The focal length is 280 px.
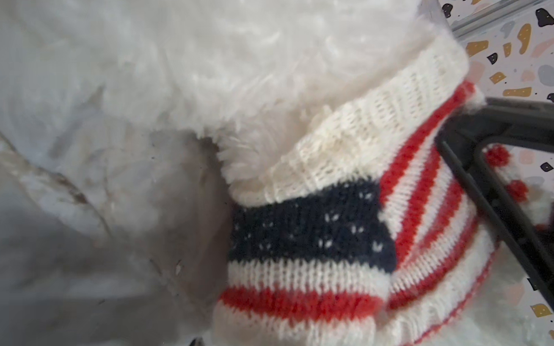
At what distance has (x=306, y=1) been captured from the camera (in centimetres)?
7.1

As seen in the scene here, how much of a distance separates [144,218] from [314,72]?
0.074 metres

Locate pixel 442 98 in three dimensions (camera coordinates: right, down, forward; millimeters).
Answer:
(52, -22, 96)

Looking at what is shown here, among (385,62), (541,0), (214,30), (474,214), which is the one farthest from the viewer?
(541,0)

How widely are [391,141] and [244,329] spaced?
6.8 cm

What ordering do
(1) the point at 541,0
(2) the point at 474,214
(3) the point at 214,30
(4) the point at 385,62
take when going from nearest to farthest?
(3) the point at 214,30
(4) the point at 385,62
(2) the point at 474,214
(1) the point at 541,0

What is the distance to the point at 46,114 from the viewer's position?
84 mm

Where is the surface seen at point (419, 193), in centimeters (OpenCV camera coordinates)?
(4.8, 0.7, 9.9)

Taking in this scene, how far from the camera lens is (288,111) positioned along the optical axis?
83 mm

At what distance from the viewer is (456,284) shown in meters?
0.105

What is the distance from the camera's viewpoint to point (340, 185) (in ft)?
0.269

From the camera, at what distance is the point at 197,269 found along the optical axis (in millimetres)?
113

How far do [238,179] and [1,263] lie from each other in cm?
6.7

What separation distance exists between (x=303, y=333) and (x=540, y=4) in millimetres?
950

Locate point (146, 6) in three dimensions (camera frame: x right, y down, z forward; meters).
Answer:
(-0.028, -0.033, 0.062)

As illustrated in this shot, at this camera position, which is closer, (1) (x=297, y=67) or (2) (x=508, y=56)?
(1) (x=297, y=67)

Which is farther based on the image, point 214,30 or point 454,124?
point 454,124

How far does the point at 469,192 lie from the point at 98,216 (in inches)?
5.20

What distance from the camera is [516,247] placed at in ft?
0.351

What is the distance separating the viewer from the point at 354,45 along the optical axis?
3.27 inches

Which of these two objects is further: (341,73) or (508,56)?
(508,56)

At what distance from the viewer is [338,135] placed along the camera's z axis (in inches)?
3.26

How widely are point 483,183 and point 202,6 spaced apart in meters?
0.108
